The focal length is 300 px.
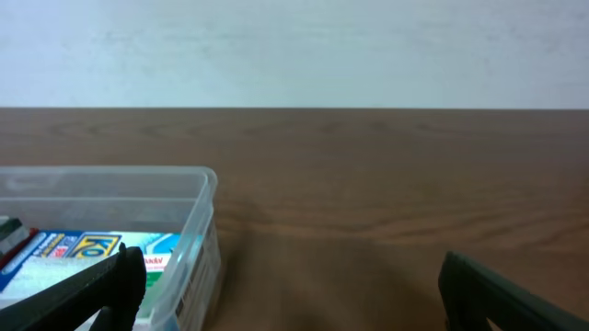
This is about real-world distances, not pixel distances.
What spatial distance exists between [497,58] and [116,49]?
27.65 inches

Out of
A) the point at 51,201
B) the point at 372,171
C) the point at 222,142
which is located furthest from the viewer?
the point at 222,142

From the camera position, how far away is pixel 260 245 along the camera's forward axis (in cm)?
31.3

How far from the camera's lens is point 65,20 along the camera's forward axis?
0.557 metres

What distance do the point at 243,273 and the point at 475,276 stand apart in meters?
0.239

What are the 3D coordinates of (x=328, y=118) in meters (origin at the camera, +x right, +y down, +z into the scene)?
(0.068, -0.087, 0.563)

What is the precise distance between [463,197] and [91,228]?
0.414m

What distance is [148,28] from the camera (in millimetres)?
548

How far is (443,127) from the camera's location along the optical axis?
512mm

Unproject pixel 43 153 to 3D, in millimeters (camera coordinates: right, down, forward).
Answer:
(-418, -19, 498)

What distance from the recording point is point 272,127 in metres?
0.539

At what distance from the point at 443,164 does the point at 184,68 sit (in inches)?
19.34

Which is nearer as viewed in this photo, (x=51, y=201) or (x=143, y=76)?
(x=51, y=201)

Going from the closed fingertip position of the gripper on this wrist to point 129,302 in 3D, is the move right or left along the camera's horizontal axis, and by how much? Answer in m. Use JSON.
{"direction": "left", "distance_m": 0.046}

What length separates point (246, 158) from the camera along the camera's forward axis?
456 mm

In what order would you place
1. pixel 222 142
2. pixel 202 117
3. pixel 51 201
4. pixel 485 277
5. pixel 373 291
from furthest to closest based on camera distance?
pixel 202 117 → pixel 222 142 → pixel 51 201 → pixel 373 291 → pixel 485 277

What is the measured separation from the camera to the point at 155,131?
549 mm

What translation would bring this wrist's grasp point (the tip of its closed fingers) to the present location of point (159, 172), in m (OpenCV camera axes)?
(-0.113, -0.028, 0.161)

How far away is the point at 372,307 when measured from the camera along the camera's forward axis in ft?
0.823

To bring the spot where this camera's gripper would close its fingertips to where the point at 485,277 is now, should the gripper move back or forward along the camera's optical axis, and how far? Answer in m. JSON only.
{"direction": "back", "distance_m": 0.019}

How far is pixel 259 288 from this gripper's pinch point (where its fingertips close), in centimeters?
19.4

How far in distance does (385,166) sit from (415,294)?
0.199 metres

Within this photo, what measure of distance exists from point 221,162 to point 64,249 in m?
0.221

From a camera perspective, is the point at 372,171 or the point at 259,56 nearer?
the point at 372,171

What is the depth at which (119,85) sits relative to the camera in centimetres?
61.9

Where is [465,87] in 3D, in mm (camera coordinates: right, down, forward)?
(319, -141, 545)

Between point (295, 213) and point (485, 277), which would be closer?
point (485, 277)
